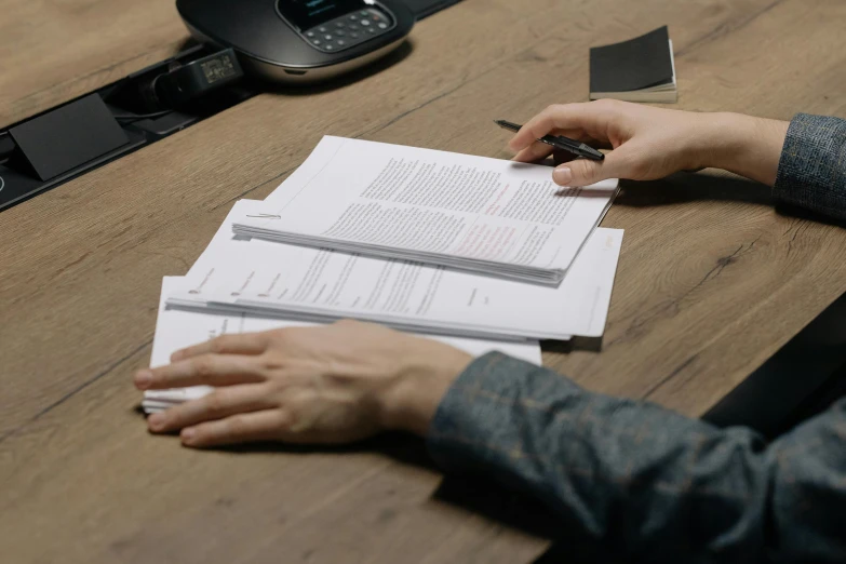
Operator: Depth reading at the stack of paper near column 402, row 283? Round it.
Robot: 103 centimetres
Operator: how wide is the pen near column 559, row 142, more than 3 centimetres? True or false?
Robot: False
Operator: Tell me the width of the black notepad near column 634, row 69 in the real world. Round it.
Robot: 8 centimetres
Operator: What is the length of the stack of paper near column 402, row 283 at its widest or tallest, whichever is longer? Round it.
Robot: 35 centimetres
